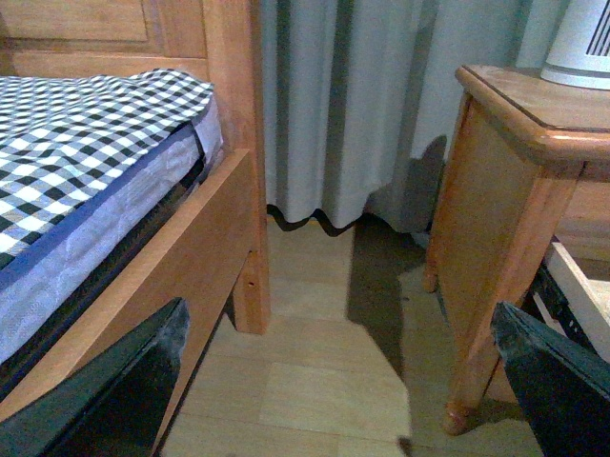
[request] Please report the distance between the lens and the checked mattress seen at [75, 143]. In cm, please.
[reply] 28.4 cm
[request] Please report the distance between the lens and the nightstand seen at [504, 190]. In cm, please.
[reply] 44.7 cm
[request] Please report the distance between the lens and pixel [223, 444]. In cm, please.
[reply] 57.6 cm
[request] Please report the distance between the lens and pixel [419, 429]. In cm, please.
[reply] 59.9 cm
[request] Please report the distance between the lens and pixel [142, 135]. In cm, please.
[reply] 33.4 cm
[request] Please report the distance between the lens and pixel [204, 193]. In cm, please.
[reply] 41.9 cm
